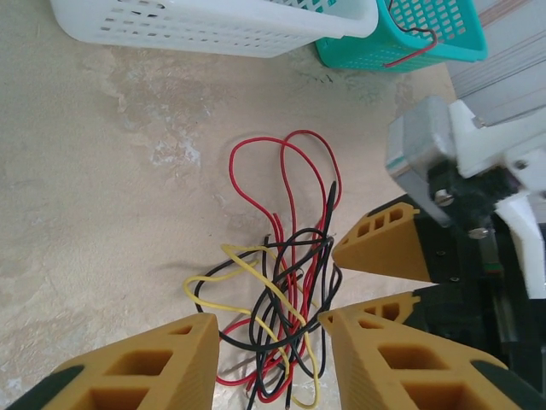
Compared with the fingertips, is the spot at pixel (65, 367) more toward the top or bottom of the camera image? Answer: Bottom.
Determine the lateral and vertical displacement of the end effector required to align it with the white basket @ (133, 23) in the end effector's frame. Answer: 87 mm left and 82 mm up.
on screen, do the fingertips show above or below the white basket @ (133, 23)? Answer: Below.
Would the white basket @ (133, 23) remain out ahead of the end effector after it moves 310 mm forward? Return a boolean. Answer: False
